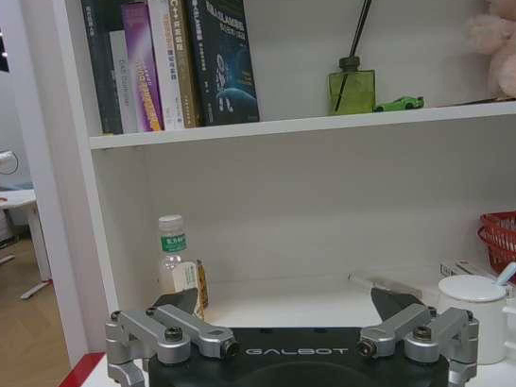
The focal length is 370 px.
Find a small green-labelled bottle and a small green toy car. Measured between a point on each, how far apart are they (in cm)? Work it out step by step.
Small green-labelled bottle: pixel (352, 87), depth ≈ 73.4 cm
Small green toy car: pixel (406, 103), depth ≈ 55.5 cm
Offset in the image plane ≈ 9.3 cm
Depth offset = 73.4 − 55.5 = 17.9 cm
Straight-line distance = √(offset in the image plane² + depth offset²) = √(9.3² + 17.9²) = 20.2 cm
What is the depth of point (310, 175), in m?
0.811
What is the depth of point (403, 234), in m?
0.835
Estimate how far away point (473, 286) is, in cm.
51.3
